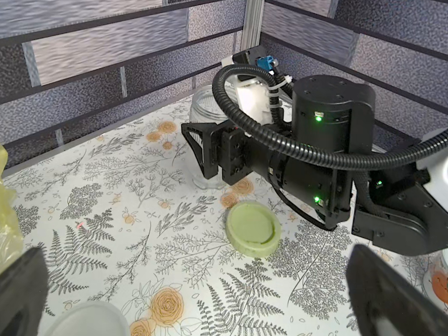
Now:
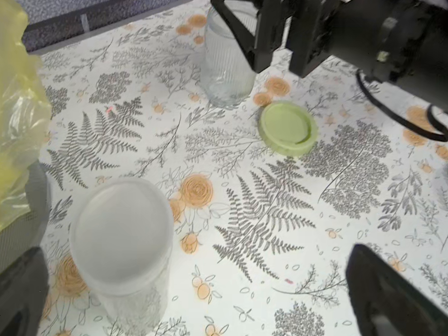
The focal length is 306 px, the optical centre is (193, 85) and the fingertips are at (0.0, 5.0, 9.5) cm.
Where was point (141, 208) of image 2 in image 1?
[102, 334]
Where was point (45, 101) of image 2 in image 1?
[18, 232]
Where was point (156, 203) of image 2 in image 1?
[118, 331]
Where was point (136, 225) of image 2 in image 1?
out of view
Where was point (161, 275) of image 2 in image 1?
out of view
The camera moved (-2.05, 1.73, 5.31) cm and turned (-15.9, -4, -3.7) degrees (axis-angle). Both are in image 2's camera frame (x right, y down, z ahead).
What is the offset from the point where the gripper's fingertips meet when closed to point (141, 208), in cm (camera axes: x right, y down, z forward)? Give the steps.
Match in image 1: (102, 334)
Lens distortion: small
Without the rotation = (102, 334) rotated by (15.9, 4, 3.7) degrees = (126, 209)
Shift in x = 126 - 141 = -15 px
Pixels from centre = 126 - 193 = -67 px
Depth = (focal length × move right - pixels from centre × move ahead) / shift = (306 × (-2.05) - (-67) × 5.31) / (-15) = (-627.3 - (-355.77)) / (-15) = -271.53 / (-15) = 18.1 cm
Right of the camera ≈ -3.1 cm
Down from the camera ≈ 6.8 cm
Offset = (right, down, depth) - fingertips = (-3.1, 6.8, 18.1) - (0.0, 5.0, 9.5) = (-3.1, 1.8, 8.6) cm
Between the fingers? no
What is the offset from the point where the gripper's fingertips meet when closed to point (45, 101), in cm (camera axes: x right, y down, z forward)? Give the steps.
Match in image 1: (18, 232)
Lens distortion: small, but non-square pixels can throw off triangulation
Depth ≈ 18.1 cm
Right of the camera = (x - centre x) × depth / focal length = (45 - 193) × 18.1 / 306 = -8.8 cm
Down from the camera = (y - centre y) × depth / focal length = (101 - 85) × 18.1 / 306 = 0.9 cm
Offset = (right, down, depth) - fingertips = (-8.8, 0.9, 18.1) - (0.0, 5.0, 9.5) = (-8.8, -4.1, 8.6) cm
Between the fingers? no
